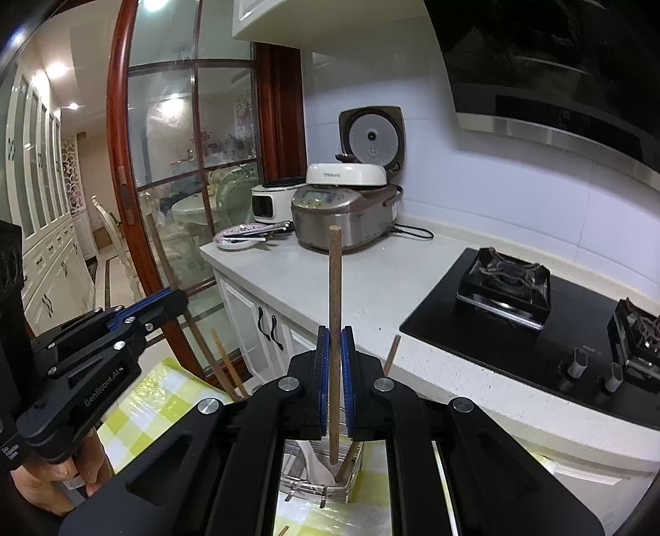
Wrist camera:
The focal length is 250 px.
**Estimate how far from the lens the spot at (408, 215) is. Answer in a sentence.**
The depth of the spot at (408, 215) is 89.1 cm.

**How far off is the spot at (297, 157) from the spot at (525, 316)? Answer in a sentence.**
Measured point to point, the spot at (525, 316) and the spot at (297, 157) are 108.8 cm apart.

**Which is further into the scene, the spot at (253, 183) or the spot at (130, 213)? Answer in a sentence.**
Out of the spot at (253, 183) and the spot at (130, 213), the one further from the camera is the spot at (253, 183).

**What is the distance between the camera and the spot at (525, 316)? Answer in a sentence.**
The range from the camera to the spot at (525, 316) is 39.4 cm.

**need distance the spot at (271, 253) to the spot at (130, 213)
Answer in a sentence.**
The estimated distance from the spot at (130, 213) to the spot at (271, 253) is 57.9 cm.

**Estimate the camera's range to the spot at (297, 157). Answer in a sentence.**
The picture puts the spot at (297, 157) at a depth of 109.8 cm.

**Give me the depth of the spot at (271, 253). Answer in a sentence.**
In camera coordinates, the spot at (271, 253) has a depth of 75.7 cm.

